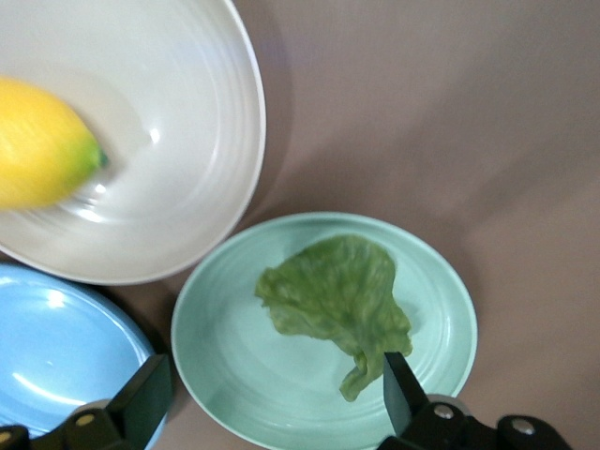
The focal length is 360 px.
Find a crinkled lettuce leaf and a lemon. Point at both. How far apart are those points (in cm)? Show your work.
Crinkled lettuce leaf: at (330, 291), depth ~ 21.9 cm
Lemon: at (51, 154), depth ~ 16.9 cm
Gap across the image ~ 15.4 cm
Depth gap = 21.9 - 16.9 = 5.0 cm
Total distance = sqrt(gap across the image**2 + depth gap**2) = sqrt(15.4**2 + 5.0**2) = 16.2 cm
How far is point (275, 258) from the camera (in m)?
0.228
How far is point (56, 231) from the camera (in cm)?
22.0
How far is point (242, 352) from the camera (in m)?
0.262
